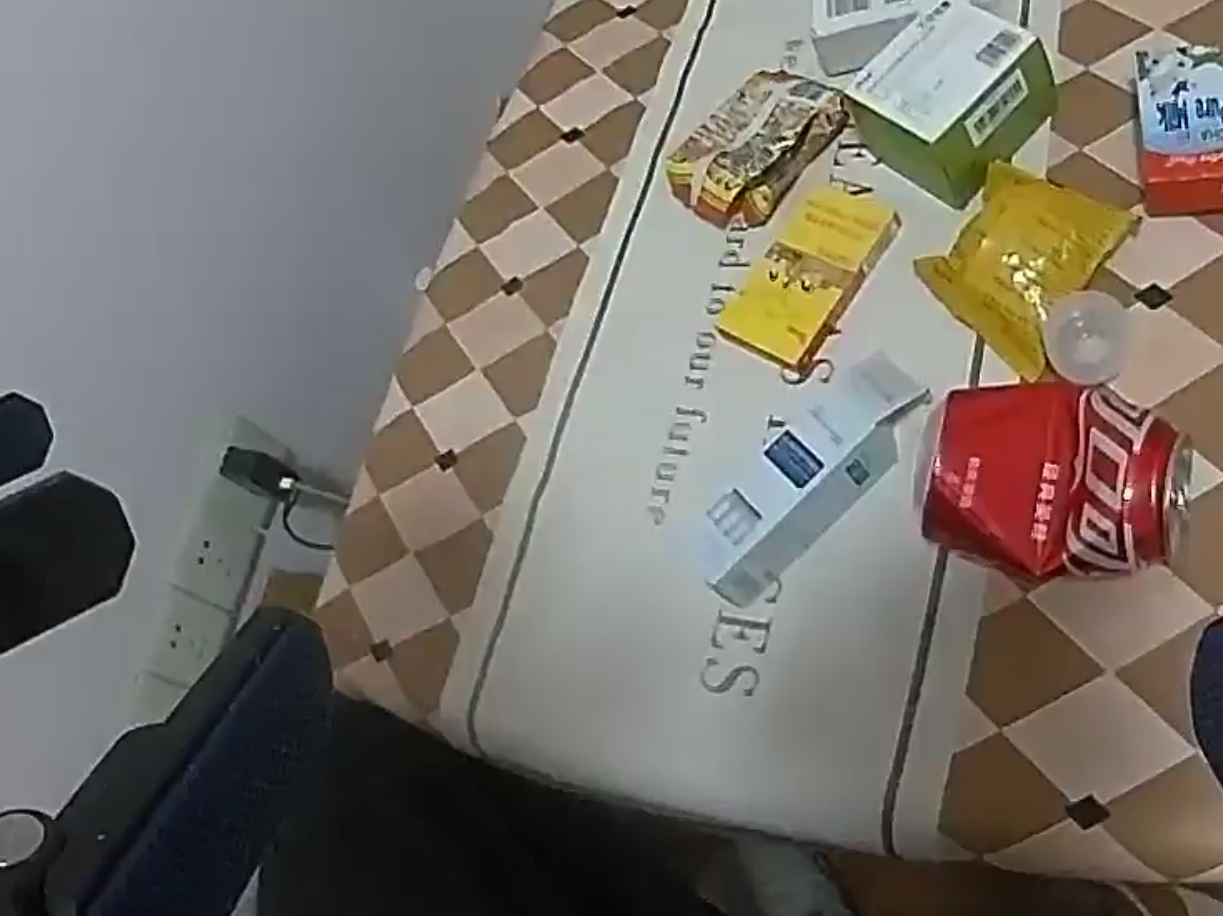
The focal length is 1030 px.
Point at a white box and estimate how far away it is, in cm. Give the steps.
Location: (838, 442)
Opposite edges: (705, 577), (907, 373)
Apparent span = sqrt((907 - 705)**2 + (577 - 373)**2) = 287 px
True span ~ 12.9 cm
Distance = focal length * true span / apparent span = 1030 * 12.9 / 287 = 46.3 cm
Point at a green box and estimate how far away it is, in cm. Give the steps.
Location: (958, 89)
Opposite edges: (895, 40), (1014, 152)
Apparent span = sqrt((1014 - 895)**2 + (152 - 40)**2) = 163 px
True span ~ 8.5 cm
Distance = focal length * true span / apparent span = 1030 * 8.5 / 163 = 53.7 cm
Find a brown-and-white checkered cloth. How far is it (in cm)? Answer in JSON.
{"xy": [1080, 773], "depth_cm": 37.2}
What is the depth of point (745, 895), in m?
0.731
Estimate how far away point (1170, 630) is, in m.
0.388
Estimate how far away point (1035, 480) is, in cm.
40.1
